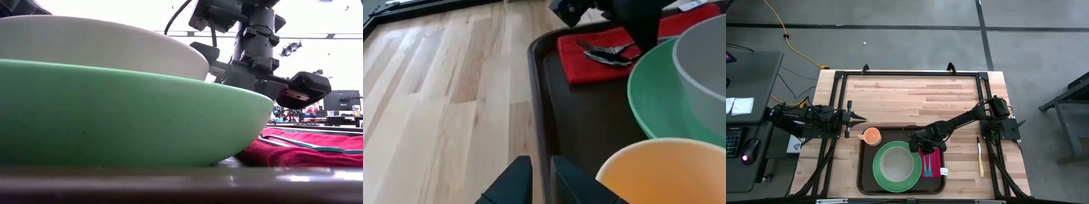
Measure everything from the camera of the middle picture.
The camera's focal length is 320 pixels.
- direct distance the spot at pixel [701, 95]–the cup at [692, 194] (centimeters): 9.2
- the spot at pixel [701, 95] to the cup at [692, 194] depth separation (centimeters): 6.2
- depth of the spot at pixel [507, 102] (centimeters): 40.9
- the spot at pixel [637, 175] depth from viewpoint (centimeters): 19.1
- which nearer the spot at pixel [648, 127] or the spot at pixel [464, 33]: spot at pixel [648, 127]
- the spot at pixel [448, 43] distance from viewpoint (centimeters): 59.0
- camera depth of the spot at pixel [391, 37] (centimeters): 66.5
